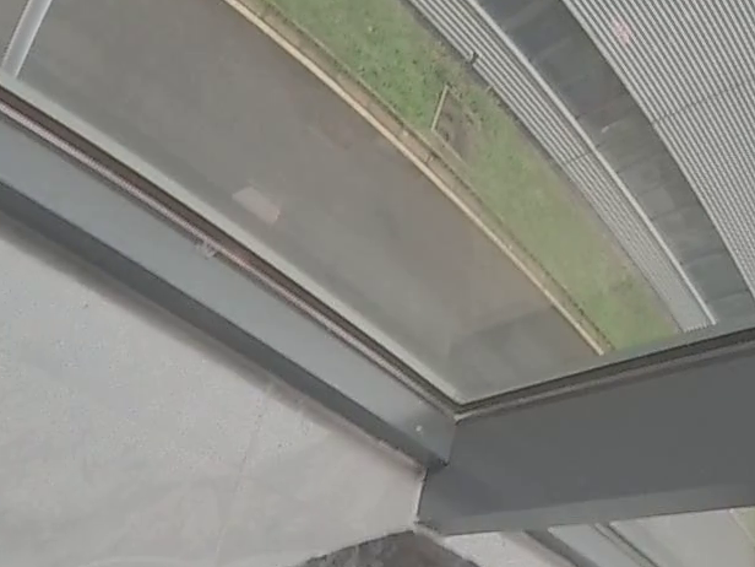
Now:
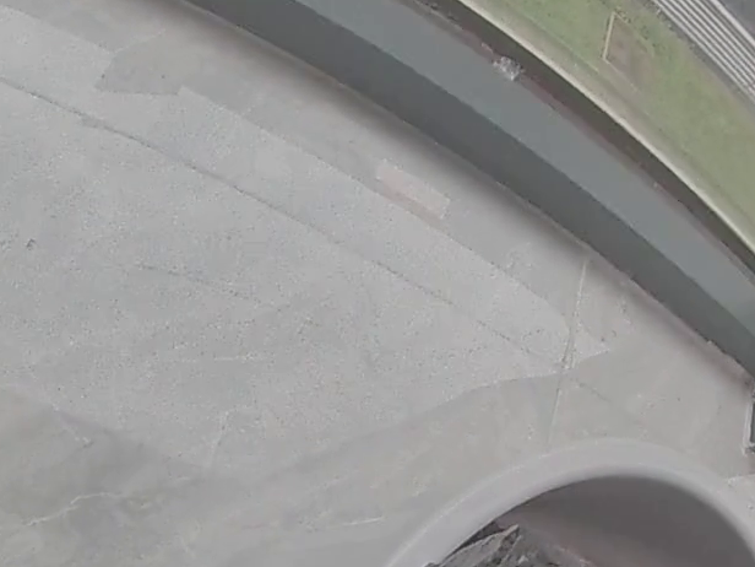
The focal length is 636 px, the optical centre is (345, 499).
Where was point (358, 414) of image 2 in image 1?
[76, 508]
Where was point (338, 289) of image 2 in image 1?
[66, 419]
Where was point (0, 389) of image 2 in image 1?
out of view
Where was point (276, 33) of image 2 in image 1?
[34, 223]
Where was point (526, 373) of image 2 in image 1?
[209, 474]
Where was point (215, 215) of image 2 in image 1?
out of view
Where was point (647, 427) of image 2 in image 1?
[316, 509]
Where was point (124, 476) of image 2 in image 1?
out of view
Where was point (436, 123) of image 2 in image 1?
[150, 289]
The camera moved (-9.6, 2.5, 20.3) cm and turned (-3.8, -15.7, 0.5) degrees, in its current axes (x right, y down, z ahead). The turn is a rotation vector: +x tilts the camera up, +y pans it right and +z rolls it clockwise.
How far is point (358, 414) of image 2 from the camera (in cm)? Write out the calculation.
In image 1: (76, 508)
Lens distortion: too large to triangulate
Estimated depth ≈ 40.6 cm
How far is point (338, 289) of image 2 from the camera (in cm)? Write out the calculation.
In image 1: (66, 419)
Lens distortion: too large to triangulate
Estimated depth ≈ 40.6 cm
